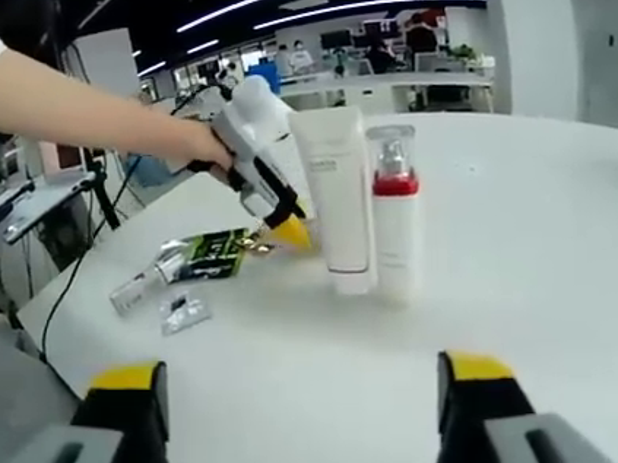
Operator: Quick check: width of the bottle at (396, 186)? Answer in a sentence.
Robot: The true width of the bottle at (396, 186) is 1.5 in.
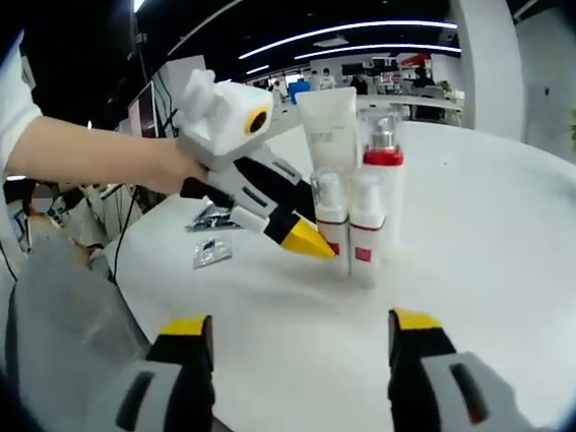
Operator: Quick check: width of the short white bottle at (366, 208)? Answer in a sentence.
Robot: The true width of the short white bottle at (366, 208) is 1.1 in.
